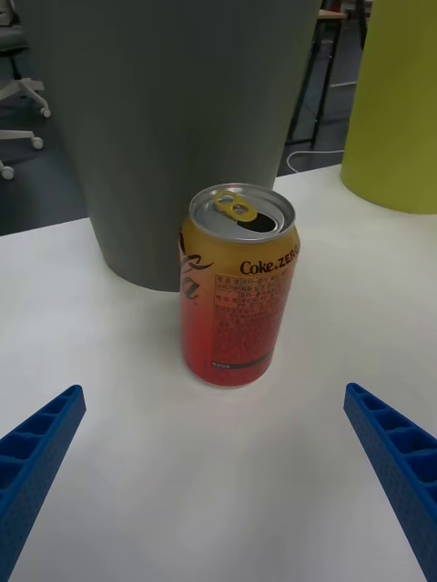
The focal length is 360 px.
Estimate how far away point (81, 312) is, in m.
0.301
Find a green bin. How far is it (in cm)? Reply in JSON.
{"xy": [397, 110], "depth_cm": 37.0}
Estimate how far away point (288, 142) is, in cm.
254.8
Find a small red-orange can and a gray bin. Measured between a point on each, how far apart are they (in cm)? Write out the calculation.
Small red-orange can: at (238, 287), depth ≈ 18.1 cm
Gray bin: at (173, 127), depth ≈ 21.2 cm
Offset across the image ≈ 10.3 cm
Depth offset = 21.2 − 18.1 = 3.1 cm
Distance = √(offset across the image² + depth offset²) = √(10.3² + 3.1²) = 10.8 cm
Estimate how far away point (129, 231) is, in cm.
27.9
